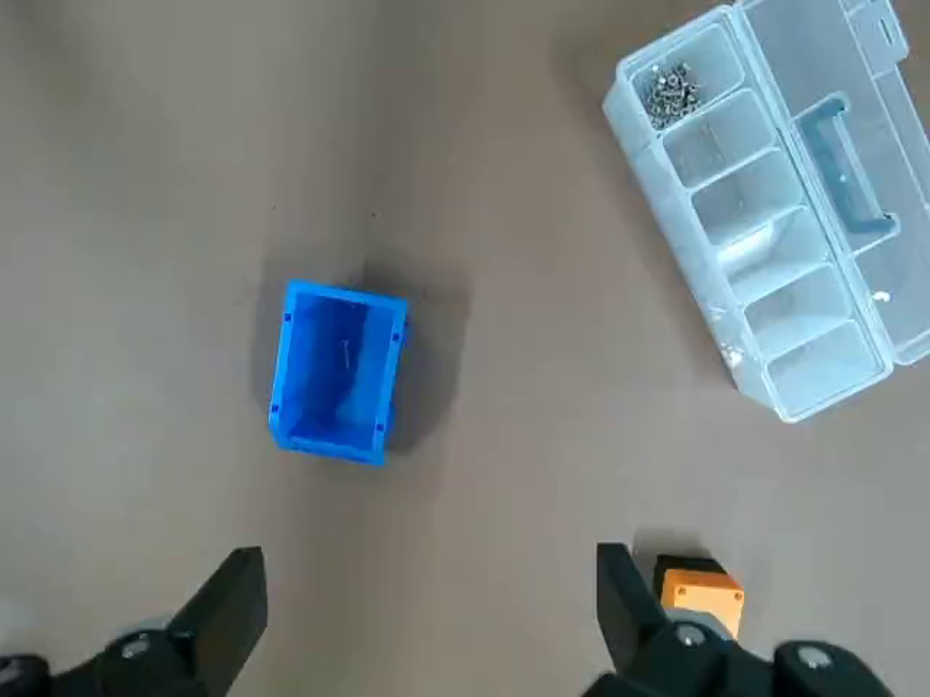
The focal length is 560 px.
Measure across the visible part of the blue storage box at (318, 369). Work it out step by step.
Physical size ≈ 11.2 cm
Endpoints: (277, 363), (394, 381)
Apparent size = √((394 - 277)² + (381 - 363)²) = 118 px
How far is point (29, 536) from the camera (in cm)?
64.1
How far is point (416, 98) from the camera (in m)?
0.570
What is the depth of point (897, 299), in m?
0.562
